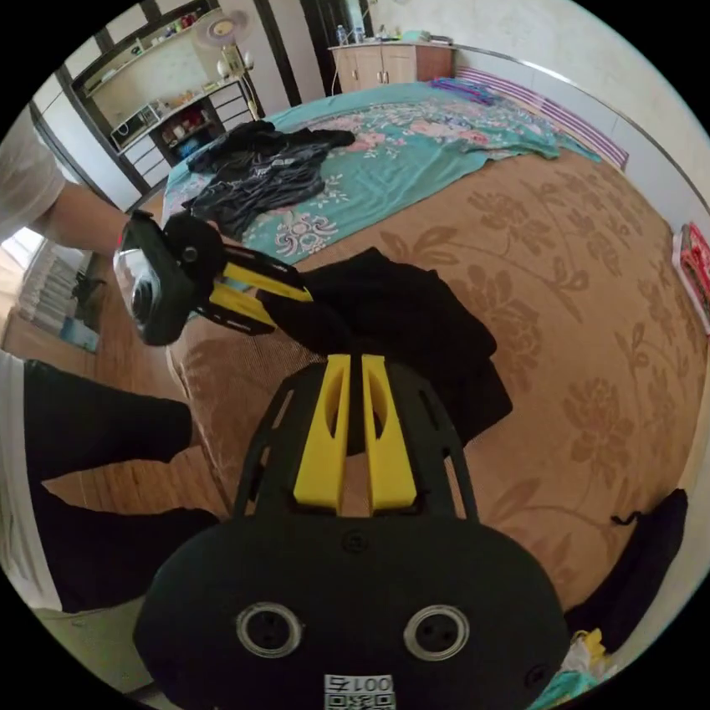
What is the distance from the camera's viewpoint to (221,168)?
18.01 inches

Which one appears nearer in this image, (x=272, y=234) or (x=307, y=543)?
(x=307, y=543)

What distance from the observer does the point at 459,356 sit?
0.845ft

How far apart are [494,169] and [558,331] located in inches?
17.31

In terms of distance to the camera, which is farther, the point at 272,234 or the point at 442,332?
the point at 272,234

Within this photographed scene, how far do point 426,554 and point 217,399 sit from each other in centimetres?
31.1

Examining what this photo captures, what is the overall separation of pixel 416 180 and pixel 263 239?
328 millimetres

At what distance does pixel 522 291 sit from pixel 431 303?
0.563 feet

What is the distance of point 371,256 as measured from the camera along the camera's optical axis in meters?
0.31

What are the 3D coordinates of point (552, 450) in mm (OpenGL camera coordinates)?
(256, -122, -225)

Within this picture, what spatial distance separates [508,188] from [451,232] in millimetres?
245

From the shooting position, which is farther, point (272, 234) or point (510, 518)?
point (272, 234)

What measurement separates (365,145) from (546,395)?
0.68 meters

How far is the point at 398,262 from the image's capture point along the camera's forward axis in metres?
0.34

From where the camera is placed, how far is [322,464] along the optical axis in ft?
0.22

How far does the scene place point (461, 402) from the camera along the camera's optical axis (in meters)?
0.25

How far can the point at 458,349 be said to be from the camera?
260 mm

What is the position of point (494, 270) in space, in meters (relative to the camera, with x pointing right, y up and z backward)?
(0.221, 0.133, -0.321)

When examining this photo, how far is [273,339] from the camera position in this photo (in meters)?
0.31

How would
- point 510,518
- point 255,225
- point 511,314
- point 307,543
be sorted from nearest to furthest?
point 307,543
point 510,518
point 511,314
point 255,225

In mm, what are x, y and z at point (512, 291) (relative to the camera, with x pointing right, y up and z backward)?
(240, 97, -305)

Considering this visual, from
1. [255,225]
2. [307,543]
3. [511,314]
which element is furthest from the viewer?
[255,225]

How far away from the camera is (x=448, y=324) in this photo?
0.878 feet
